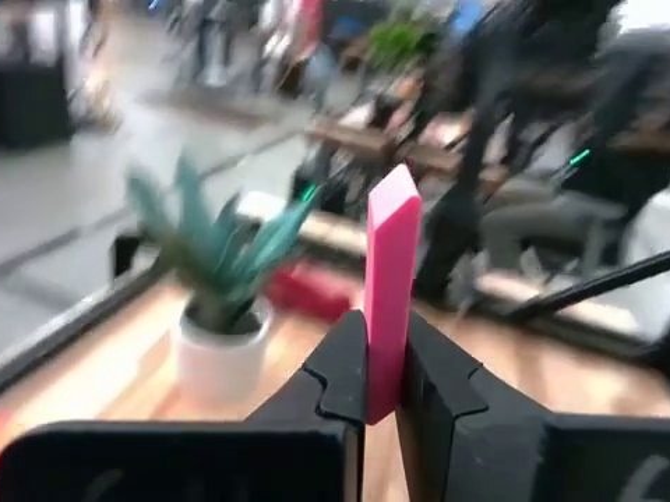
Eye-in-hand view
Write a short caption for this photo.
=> A robotic gripper holds up a pink block near a potted plant.
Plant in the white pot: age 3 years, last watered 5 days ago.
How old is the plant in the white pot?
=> 3 years
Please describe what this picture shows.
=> A black gripper holds a bright pink block upright above a wooden tabletop, with a potted plant and a cluttered, blurry room behind it.
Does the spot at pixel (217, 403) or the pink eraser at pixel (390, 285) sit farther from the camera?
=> The spot at pixel (217, 403) is more distant.
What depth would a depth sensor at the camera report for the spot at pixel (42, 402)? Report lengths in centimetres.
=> The depth is 42.4 cm.
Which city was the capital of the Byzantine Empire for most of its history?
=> Constantinople was the capital of the Byzantine Empire for most of its history.
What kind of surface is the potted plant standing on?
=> A light wooden tabletop
